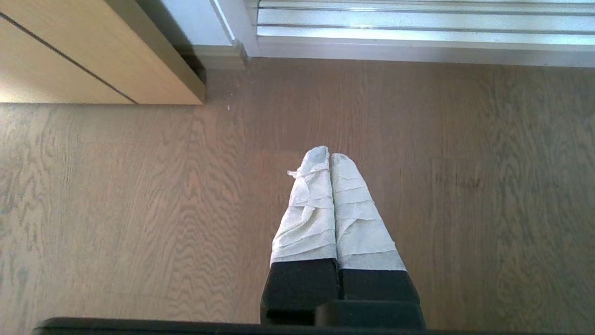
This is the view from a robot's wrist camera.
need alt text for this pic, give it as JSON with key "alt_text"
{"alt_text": "Top-down view of a gripper with white-taped fingers over a brown wood-grain floor, near a light wood furniture corner and a pale metal track"}
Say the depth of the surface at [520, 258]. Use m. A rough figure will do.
0.59 metres
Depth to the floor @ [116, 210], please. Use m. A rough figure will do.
0.64 metres
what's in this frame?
A black gripper with two fingers wrapped in white tape points out over a bare brown wood-grain floor, with a light wood furniture corner at top left and a pale metal track or frame along the top right.
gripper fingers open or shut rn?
Shut, tips together
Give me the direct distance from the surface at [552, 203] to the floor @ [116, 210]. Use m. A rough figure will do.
0.91 metres
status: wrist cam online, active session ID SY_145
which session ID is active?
The active session ID is SY_145.
